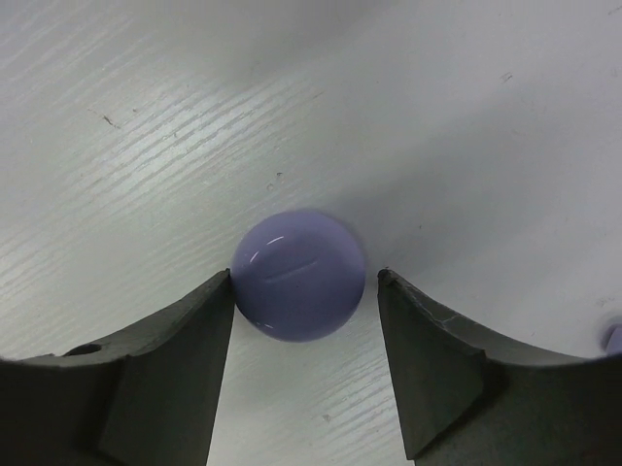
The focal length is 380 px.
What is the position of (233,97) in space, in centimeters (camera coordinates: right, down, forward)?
(-2.8, -5.0, 13.7)

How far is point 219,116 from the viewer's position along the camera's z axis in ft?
0.46

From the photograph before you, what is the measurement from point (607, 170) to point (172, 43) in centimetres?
16.8

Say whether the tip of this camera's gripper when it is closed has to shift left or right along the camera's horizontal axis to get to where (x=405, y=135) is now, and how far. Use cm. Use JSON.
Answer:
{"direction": "right", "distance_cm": 3.7}

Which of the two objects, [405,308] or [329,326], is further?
[329,326]

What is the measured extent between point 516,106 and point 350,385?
0.420ft

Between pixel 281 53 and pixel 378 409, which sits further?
pixel 378 409

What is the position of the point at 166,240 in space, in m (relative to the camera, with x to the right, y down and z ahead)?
(-0.056, 0.002, 0.148)

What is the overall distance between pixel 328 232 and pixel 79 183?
0.316 feet

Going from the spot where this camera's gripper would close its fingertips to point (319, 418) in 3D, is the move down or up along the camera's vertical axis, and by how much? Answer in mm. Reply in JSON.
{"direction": "down", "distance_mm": 63}

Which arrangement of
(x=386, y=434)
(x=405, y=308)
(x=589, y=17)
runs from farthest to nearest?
(x=386, y=434) → (x=589, y=17) → (x=405, y=308)

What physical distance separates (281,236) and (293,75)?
5.8cm

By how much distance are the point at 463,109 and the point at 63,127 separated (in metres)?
0.15

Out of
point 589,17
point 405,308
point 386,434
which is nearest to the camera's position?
point 405,308

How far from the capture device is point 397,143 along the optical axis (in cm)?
14.1

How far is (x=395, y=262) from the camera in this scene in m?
0.15

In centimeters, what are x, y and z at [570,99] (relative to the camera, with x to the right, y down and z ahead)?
(9.5, -5.0, 13.8)

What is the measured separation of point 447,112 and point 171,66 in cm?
10.2

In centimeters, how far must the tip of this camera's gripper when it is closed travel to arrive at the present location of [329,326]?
2.2

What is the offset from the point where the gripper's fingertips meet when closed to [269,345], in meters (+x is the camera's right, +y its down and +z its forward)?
(-0.015, 0.029, 0.007)

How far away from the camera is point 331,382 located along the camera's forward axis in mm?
160

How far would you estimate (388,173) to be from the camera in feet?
0.47

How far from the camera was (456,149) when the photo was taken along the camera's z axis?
0.14 meters

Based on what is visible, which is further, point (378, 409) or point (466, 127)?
point (378, 409)

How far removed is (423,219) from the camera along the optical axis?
147mm

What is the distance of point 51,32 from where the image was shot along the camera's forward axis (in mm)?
133

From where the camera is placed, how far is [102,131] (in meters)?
0.14
